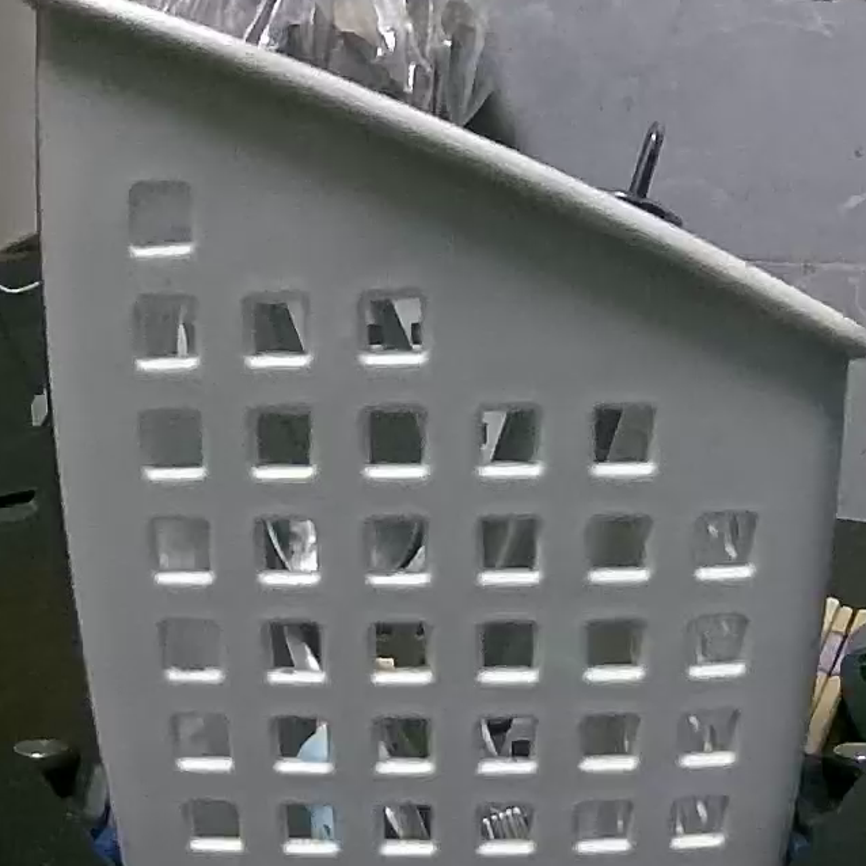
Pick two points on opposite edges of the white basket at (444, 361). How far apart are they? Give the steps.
True size ~ 7.4 cm
Opposite edges: (63, 482), (835, 480)
Size in pixels = sqrt((835 - 63)**2 + (482 - 480)**2) = 772 px
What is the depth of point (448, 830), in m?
0.10
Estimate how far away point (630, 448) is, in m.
0.09
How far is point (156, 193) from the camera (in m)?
0.09
